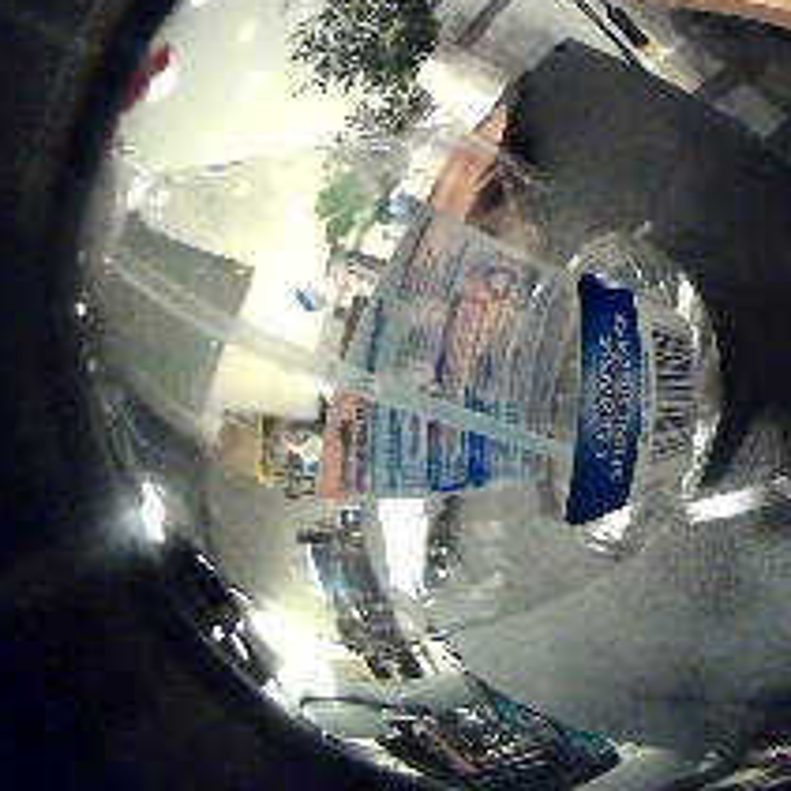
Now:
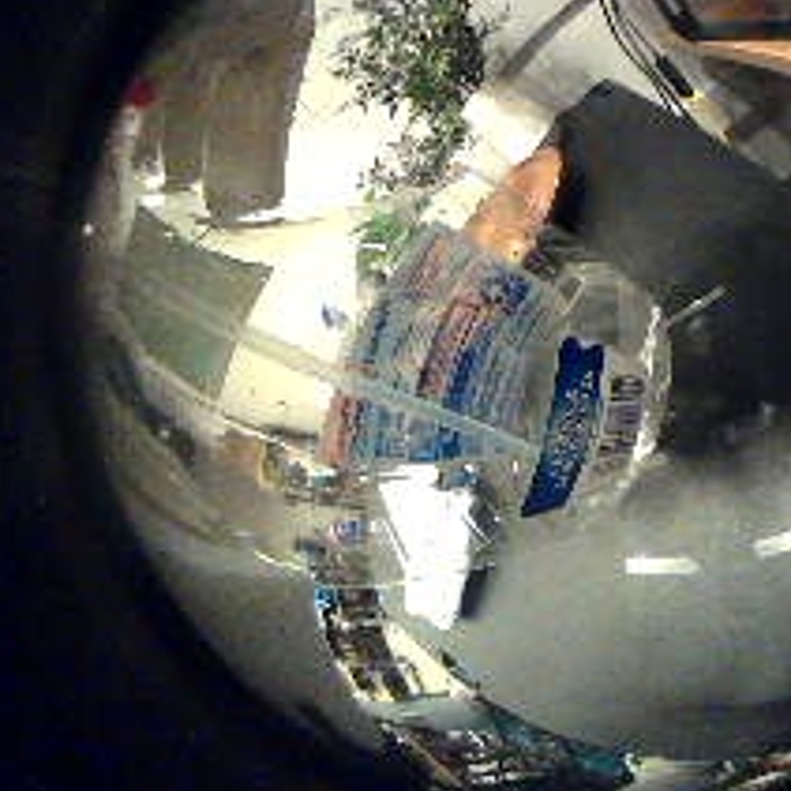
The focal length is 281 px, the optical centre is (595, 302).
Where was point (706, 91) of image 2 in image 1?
[675, 48]
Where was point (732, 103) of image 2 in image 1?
[703, 59]
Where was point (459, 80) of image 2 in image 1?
[411, 49]
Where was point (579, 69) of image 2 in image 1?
[538, 31]
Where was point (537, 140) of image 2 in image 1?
[493, 102]
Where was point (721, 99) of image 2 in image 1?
[690, 55]
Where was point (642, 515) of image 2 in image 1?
hidden
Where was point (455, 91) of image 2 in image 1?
[408, 60]
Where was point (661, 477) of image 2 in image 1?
hidden
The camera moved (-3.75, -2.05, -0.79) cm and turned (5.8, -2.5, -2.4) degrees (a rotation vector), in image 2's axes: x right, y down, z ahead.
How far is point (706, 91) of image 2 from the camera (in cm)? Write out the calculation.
Match in image 1: (675, 48)
Lens distortion: too large to triangulate
Estimated depth ≈ 53.9 cm
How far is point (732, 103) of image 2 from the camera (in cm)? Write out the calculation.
Match in image 1: (703, 59)
Lens distortion: too large to triangulate
Estimated depth ≈ 56.6 cm
